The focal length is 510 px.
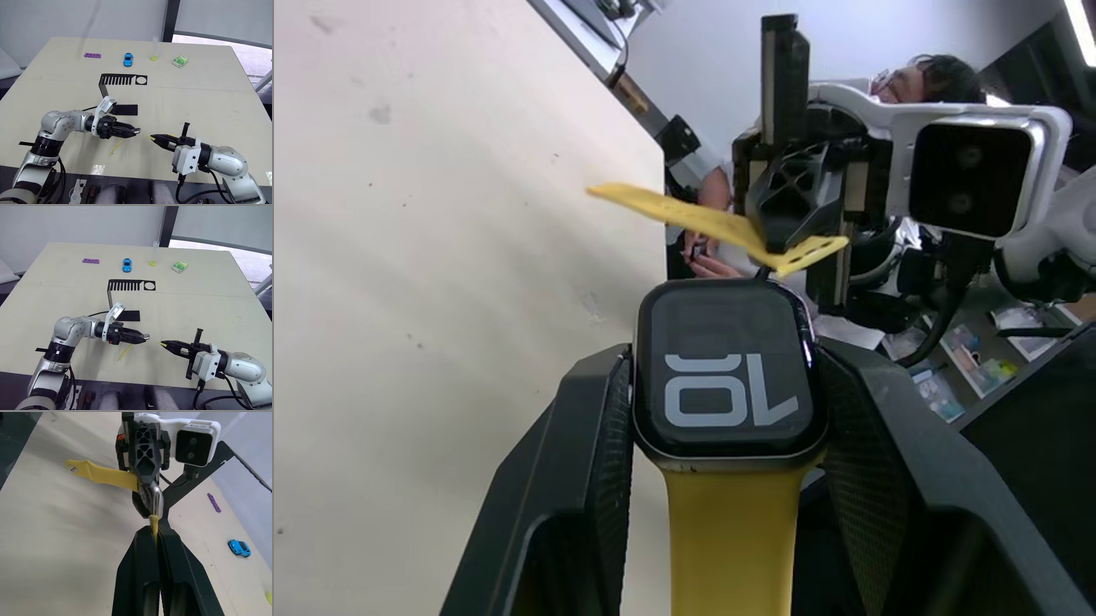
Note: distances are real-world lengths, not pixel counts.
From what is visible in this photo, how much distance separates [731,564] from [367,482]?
4.00 inches

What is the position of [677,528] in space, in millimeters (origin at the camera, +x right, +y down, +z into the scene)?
(-1, 39, 90)

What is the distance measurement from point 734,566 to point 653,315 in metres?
0.05

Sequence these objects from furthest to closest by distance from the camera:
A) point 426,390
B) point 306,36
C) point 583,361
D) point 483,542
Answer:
point 306,36 → point 426,390 → point 583,361 → point 483,542

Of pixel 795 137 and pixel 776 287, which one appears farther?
pixel 795 137

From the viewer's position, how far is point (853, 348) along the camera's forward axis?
0.09 m

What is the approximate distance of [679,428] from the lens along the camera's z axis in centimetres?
8.5

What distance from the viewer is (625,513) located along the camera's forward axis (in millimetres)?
80

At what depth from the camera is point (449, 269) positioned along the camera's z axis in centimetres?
19.9

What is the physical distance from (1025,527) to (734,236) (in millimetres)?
97

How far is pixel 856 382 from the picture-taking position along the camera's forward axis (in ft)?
0.25

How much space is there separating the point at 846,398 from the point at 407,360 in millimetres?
142

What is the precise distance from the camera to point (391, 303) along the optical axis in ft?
0.56

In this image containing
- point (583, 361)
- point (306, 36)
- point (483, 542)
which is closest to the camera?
point (483, 542)

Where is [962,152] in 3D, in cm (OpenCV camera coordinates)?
(9.9, -5.5, 17.9)

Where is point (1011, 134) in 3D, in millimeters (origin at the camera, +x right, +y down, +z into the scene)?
(109, -57, 167)

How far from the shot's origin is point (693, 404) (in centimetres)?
8.8

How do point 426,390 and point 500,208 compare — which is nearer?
point 426,390

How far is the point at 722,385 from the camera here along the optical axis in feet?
0.29

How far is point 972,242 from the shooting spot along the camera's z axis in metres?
0.20

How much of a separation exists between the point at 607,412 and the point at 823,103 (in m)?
0.18

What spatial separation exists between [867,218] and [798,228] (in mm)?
82

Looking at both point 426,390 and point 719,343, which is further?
point 426,390
